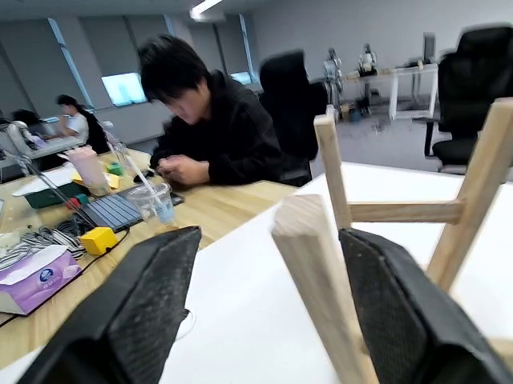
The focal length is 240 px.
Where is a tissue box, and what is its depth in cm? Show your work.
Pixel: (38, 276)
Opposite edges: (20, 261), (46, 298)
Size in the image = √((46 − 20)² + (298 − 261)²) = 45 px
Physical size ≈ 9.0 cm
Depth = focal length × physical size ÷ size in the image = 240 × 9.0 ÷ 45 = 48.0 cm
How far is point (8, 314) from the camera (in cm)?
44.9
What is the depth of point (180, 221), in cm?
67.1
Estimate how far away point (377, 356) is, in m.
0.072
